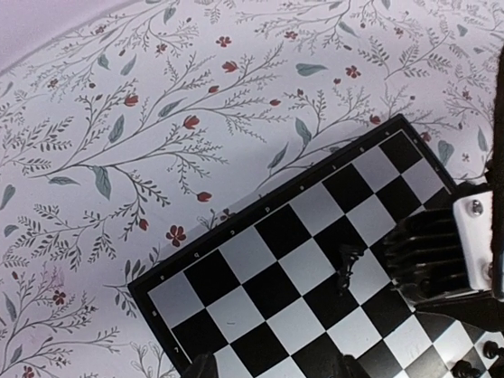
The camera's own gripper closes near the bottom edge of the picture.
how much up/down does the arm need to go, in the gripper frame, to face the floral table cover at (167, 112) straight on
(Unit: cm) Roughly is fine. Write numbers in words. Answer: Up six centimetres
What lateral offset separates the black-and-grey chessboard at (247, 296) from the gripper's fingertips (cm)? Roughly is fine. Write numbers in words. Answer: Left two centimetres
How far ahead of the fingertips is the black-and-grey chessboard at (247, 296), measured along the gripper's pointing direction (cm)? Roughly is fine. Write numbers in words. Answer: Eleven centimetres
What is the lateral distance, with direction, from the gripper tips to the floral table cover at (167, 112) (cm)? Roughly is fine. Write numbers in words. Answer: Left ten centimetres
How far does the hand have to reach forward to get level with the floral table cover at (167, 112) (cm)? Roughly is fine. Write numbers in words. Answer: Twenty-two centimetres
